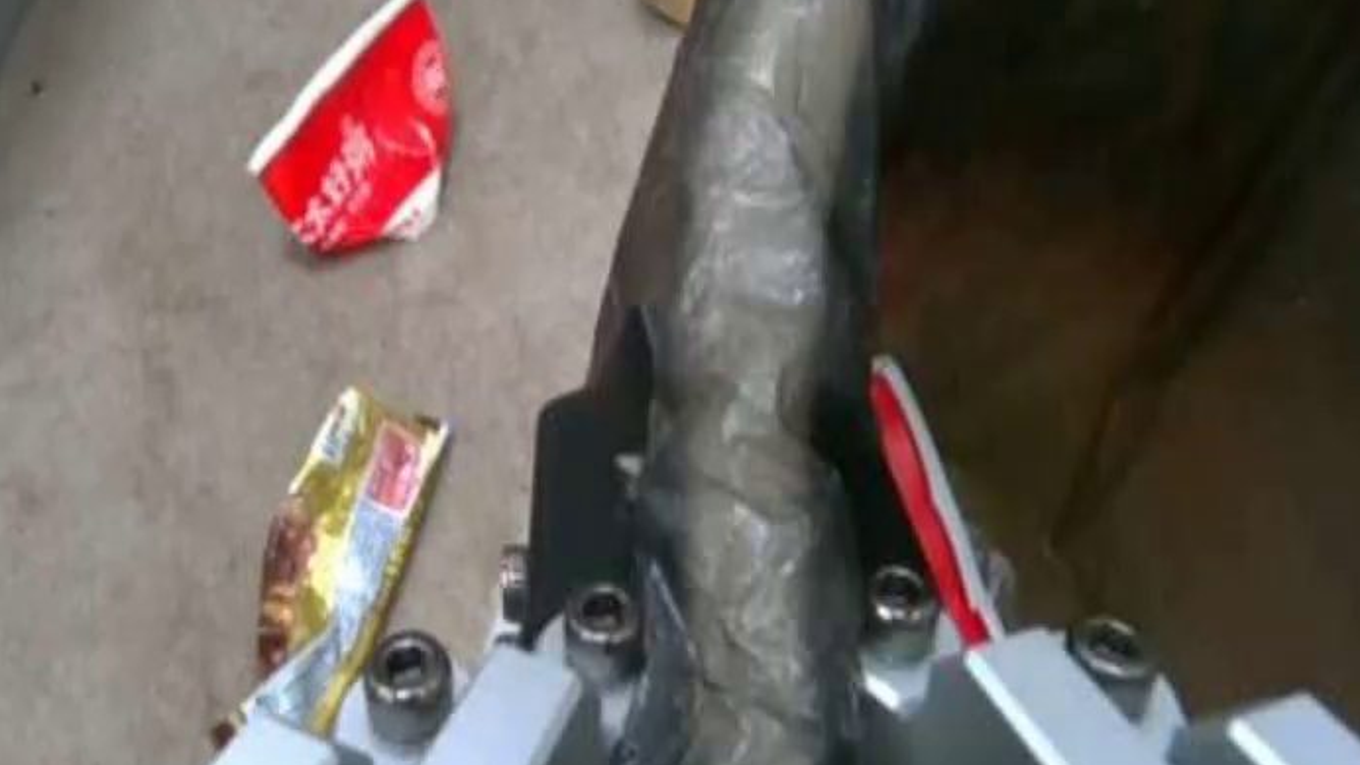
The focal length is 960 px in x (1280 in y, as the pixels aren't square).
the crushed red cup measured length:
5.7 inches.
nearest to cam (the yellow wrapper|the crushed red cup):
The yellow wrapper.
